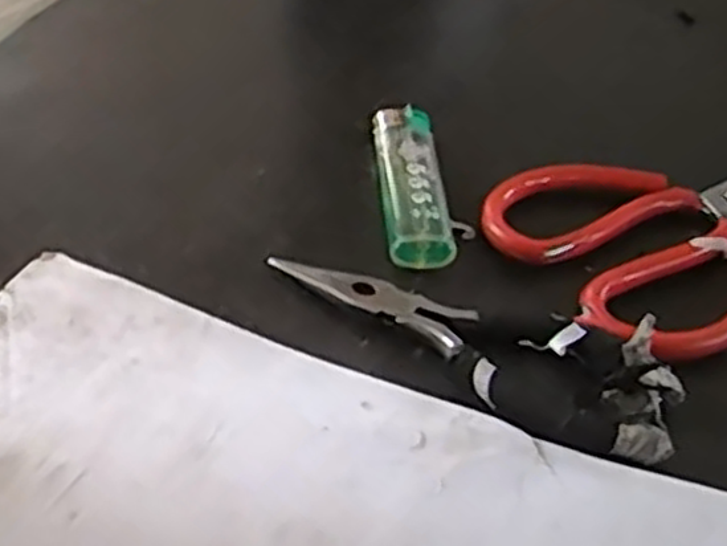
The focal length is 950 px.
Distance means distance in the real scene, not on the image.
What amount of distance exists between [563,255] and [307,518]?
14.5 cm

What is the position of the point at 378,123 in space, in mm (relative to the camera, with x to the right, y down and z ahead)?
(6, -59, 377)

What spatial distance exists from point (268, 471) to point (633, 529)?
0.312 ft

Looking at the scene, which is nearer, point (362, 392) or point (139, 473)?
point (139, 473)

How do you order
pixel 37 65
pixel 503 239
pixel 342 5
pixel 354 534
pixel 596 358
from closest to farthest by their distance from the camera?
pixel 354 534, pixel 596 358, pixel 503 239, pixel 342 5, pixel 37 65

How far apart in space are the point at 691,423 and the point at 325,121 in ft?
1.414

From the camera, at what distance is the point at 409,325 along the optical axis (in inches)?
11.44

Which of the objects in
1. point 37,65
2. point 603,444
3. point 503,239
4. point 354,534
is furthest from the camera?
point 37,65

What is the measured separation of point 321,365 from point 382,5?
0.368 m

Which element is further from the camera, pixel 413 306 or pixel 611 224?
pixel 611 224

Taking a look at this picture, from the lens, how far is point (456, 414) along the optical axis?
0.264 metres

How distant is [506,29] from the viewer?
0.541m

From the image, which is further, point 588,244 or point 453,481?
point 588,244

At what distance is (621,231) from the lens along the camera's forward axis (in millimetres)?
350

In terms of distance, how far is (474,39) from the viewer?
0.555 m

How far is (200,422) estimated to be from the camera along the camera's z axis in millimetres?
253

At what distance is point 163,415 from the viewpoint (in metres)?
0.254

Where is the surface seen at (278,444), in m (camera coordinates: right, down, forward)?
(-0.022, 0.045, 0.251)

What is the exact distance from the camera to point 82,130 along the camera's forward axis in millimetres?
749

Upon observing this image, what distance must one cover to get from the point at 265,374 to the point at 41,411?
59 millimetres

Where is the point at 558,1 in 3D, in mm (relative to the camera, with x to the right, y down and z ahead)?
(110, -153, 534)

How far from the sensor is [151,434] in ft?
0.813

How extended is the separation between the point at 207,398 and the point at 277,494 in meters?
0.037
